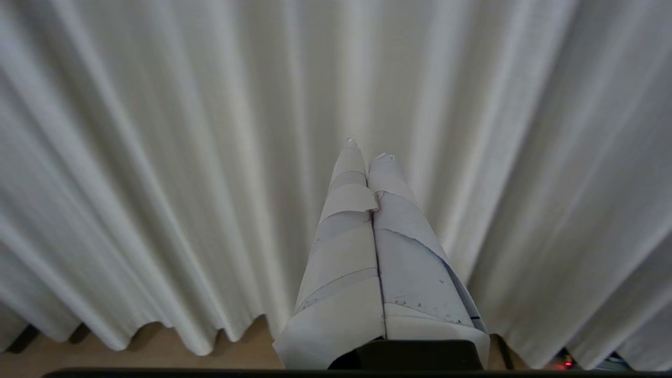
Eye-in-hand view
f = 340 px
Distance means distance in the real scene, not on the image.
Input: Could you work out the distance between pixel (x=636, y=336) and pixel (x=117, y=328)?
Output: 1569 mm
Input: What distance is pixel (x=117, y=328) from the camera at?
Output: 1077 mm
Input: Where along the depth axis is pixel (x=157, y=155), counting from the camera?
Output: 668 mm
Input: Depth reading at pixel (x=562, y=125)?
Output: 548 mm
